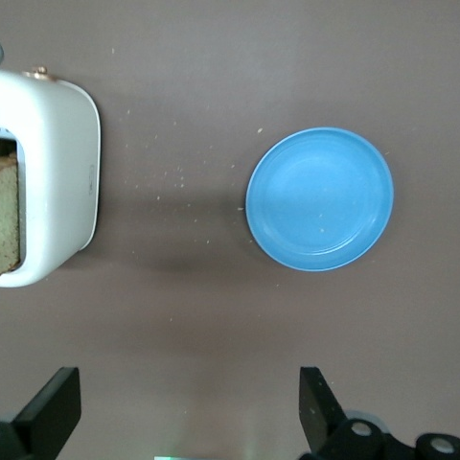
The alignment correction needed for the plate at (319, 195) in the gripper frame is 15.6 centimetres right and 8.4 centimetres up.
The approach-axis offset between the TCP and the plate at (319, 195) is 36.6 centimetres.
